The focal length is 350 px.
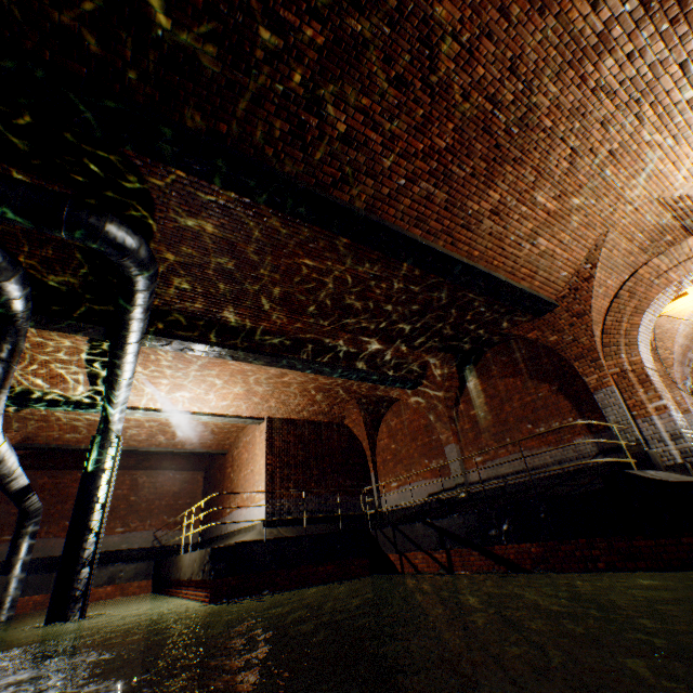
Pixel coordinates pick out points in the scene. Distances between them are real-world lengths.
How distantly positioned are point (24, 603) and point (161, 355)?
1263 centimetres

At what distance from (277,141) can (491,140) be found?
321cm

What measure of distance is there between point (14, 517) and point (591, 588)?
2195 cm

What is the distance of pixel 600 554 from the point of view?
6164 mm

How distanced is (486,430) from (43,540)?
786 inches

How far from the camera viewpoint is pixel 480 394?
37.7 feet

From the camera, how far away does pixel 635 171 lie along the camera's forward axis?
6.05 m

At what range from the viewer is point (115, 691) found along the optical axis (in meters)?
13.4

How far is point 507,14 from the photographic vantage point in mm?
3996

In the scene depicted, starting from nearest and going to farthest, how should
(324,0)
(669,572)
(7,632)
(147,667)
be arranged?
(324,0), (669,572), (7,632), (147,667)

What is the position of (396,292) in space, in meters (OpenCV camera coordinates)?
(1.19, -1.27, 8.19)

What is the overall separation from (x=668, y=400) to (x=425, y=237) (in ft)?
22.2

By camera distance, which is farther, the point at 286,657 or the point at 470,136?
the point at 286,657

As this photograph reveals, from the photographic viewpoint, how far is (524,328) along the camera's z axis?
948 cm

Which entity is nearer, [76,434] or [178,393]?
[178,393]

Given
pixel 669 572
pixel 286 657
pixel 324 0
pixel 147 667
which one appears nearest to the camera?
pixel 324 0

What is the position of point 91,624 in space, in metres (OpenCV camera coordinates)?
(-10.25, 11.17, 13.93)

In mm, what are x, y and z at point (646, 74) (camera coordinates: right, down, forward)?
(4011, -3635, 4625)

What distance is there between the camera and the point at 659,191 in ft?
21.3

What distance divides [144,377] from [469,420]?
1046 cm

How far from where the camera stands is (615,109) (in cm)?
506

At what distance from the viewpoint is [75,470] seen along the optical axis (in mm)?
17641

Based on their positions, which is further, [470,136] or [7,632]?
[7,632]
